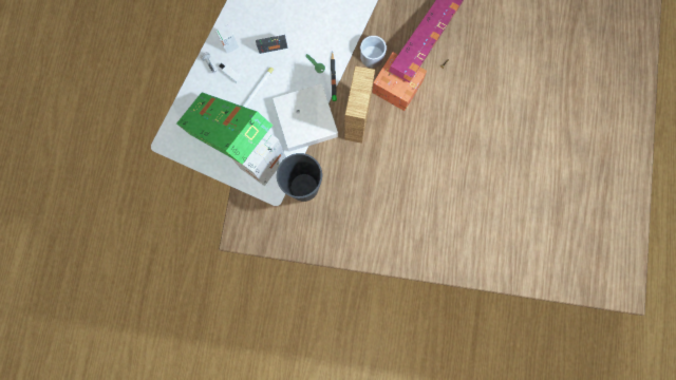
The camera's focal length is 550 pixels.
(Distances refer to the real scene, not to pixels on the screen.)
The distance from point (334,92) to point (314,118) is 2.8 inches.
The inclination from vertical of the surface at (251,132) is 47 degrees.
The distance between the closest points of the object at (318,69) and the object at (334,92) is 0.4 inches.
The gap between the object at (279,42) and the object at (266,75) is 1.3 inches.
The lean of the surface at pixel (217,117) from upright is 43 degrees.
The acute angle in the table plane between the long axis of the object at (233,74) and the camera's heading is 46 degrees.
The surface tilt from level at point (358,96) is 0 degrees.
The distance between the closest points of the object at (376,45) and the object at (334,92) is 1.9 inches.
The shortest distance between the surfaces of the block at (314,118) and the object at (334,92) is 0.4 inches.
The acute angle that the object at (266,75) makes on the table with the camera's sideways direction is 57 degrees.
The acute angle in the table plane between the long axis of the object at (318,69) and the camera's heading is 40 degrees.
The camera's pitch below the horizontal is 80 degrees.
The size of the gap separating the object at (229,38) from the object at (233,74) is 1.0 inches.
